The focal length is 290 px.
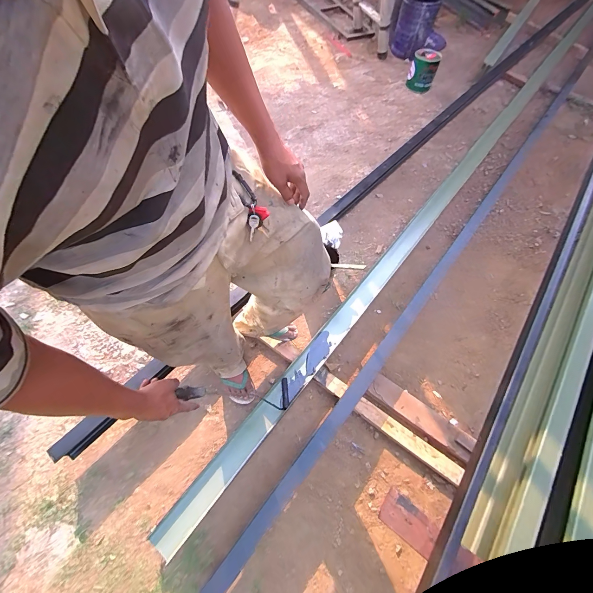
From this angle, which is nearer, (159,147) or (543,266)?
(159,147)

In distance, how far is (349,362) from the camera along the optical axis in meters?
1.247

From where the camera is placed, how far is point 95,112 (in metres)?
0.181

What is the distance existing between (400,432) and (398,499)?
11.05 inches

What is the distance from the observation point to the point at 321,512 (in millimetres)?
1017

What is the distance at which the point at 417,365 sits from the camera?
4.118ft

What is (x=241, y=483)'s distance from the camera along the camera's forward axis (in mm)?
1027

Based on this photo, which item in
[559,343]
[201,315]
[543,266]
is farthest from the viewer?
[543,266]

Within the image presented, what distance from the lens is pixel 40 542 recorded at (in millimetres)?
943

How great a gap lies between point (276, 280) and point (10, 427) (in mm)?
1222

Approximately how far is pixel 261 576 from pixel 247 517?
0.162 meters

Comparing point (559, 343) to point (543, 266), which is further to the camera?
point (543, 266)

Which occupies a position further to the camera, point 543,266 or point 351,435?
point 543,266

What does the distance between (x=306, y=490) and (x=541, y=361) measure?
1.091m

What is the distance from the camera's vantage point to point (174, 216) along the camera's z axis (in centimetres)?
31.6

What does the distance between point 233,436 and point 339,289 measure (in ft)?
2.499

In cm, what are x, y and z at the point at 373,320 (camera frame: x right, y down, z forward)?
(34.9, 11.1, 133.0)

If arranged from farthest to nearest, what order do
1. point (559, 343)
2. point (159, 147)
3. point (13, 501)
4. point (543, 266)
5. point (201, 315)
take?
1. point (543, 266)
2. point (559, 343)
3. point (13, 501)
4. point (201, 315)
5. point (159, 147)

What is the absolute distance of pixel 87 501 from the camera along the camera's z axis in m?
1.001

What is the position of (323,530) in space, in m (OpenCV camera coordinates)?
(0.092, 0.796, 0.997)

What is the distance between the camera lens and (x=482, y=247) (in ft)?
5.162

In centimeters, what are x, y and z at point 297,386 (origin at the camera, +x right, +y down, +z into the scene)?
(0.3, 34.7, 112.5)

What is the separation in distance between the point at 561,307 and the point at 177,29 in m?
1.703
